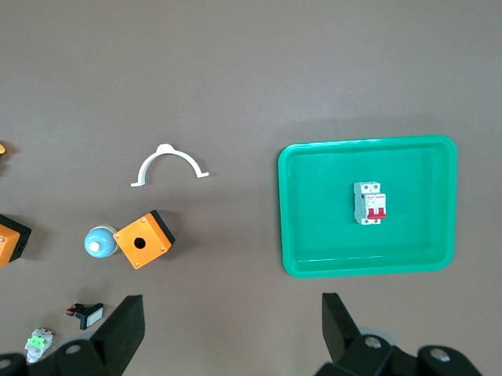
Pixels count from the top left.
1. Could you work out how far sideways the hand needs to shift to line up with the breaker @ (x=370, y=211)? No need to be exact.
222 mm to the right
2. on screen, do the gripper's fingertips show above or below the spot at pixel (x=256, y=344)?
above
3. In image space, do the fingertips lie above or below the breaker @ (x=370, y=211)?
below
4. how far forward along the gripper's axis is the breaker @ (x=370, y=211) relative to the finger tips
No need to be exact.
about 369 mm
